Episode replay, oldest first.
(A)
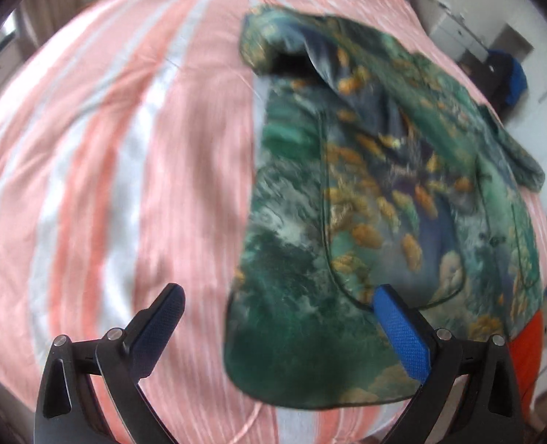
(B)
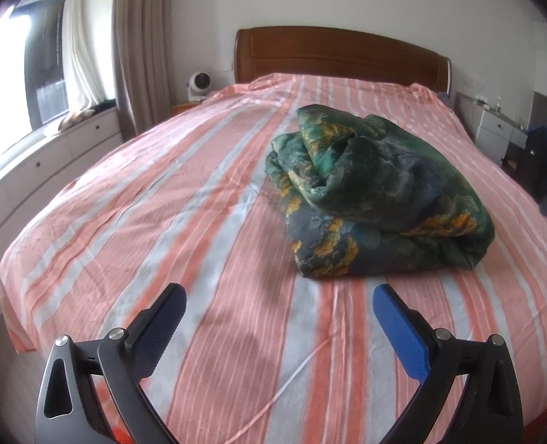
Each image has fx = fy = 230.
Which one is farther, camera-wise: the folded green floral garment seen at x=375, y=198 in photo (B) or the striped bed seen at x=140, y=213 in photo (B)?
striped bed
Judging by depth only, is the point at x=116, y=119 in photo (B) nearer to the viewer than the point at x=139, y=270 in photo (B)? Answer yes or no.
No
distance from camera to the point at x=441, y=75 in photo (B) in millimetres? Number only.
1211
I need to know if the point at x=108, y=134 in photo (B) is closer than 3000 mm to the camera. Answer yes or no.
Yes
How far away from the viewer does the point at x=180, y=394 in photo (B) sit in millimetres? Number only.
131
